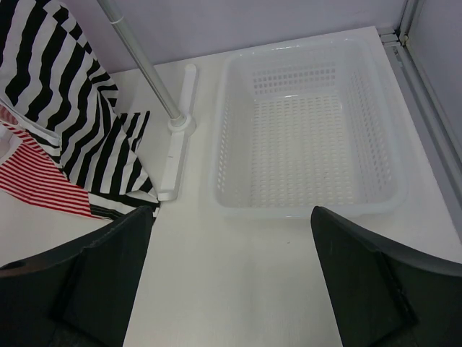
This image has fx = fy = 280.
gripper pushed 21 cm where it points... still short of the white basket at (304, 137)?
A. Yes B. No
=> A. Yes
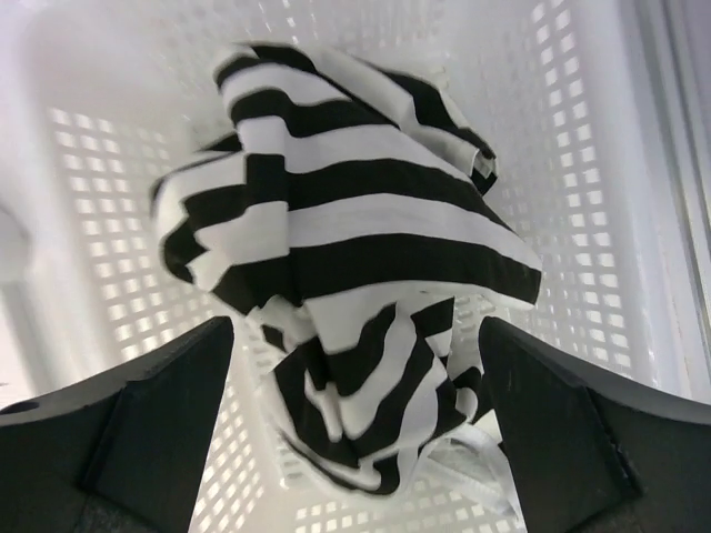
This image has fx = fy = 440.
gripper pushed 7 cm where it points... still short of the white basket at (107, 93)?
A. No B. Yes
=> B. Yes
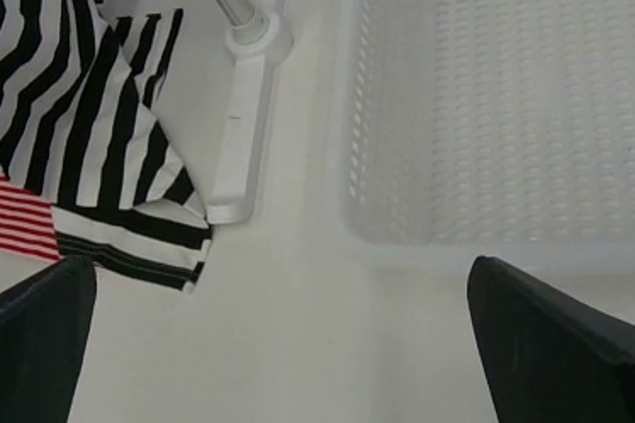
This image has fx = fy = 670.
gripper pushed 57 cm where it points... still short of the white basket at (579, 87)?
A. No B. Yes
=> A. No
